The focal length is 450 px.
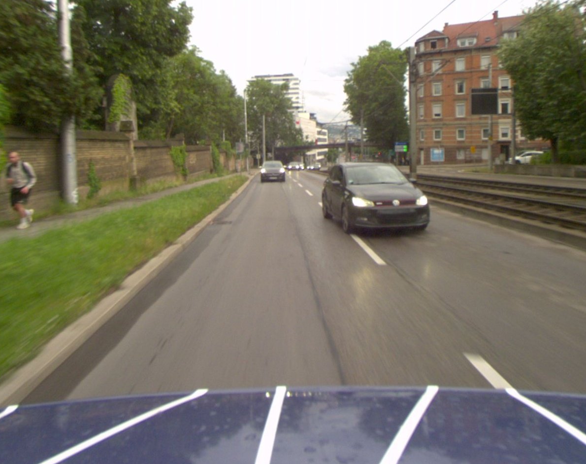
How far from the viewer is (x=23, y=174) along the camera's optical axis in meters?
9.41

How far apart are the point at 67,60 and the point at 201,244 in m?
7.64

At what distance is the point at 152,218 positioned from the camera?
414 inches

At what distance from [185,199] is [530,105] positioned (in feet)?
107

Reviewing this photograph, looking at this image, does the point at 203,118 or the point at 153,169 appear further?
the point at 203,118

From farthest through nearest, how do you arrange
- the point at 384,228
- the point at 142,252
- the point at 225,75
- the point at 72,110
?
the point at 225,75
the point at 72,110
the point at 384,228
the point at 142,252

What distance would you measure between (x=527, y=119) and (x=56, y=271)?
39175mm

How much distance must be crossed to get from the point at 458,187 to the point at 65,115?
15.6 meters

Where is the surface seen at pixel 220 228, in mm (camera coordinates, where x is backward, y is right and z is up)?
(-11185, -1810, 131)

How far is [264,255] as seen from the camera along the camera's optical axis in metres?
7.97

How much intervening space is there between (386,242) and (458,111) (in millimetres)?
63311

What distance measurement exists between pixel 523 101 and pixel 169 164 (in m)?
29.3

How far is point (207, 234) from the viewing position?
10.3 metres

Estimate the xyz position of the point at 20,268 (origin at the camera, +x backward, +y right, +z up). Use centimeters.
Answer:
(-598, -360, -47)

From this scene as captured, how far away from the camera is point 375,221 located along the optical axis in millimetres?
9612

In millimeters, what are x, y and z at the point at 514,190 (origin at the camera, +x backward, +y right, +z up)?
(-17699, 8629, 1712)

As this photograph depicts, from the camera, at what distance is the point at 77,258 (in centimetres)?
672

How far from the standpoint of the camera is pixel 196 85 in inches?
1897

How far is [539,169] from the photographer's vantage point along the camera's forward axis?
108 feet

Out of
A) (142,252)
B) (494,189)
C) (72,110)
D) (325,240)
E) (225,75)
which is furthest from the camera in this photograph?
(225,75)

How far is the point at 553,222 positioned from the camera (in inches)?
372

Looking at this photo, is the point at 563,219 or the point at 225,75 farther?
the point at 225,75

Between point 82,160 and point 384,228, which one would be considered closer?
point 384,228
